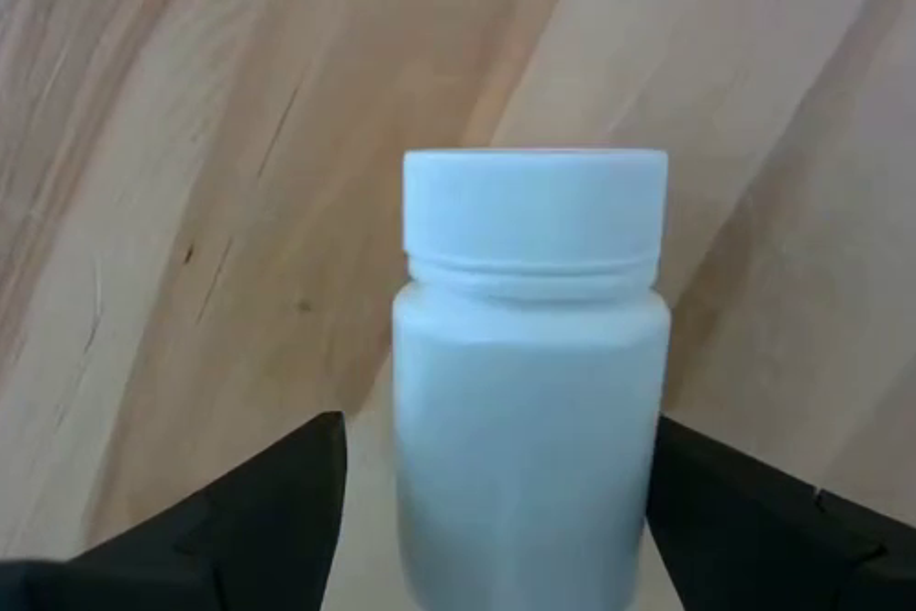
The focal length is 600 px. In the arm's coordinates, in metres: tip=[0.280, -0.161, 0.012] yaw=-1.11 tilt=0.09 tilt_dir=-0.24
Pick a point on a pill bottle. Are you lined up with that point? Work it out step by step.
Pill bottle: pixel (529, 384)
Spot straight below the gripper: (493, 440)
Offset right in the picture ≈ 0.001 m
Offset up in the picture ≈ 0.020 m
Picture right, in the arm's axes = (cos(yaw), sin(yaw)) = (cos(-1.11), sin(-1.11)) = (0.445, -0.896)
Picture up, in the arm's axes = (-sin(yaw), cos(yaw)) = (0.896, 0.445)
Move = offset right * picture right + offset up * picture up = 0.001 * (0.445, -0.896) + 0.020 * (0.896, 0.445) = (0.018, 0.008) m
Target = tip + move = (0.280, -0.161) + (0.018, 0.008) = (0.298, -0.153) m
Distance to move = sqrt(0.018^2 + 0.008^2) = 0.01970 m
Lined up (within 0.02 m)? 0.01970 < 0.02, so yes
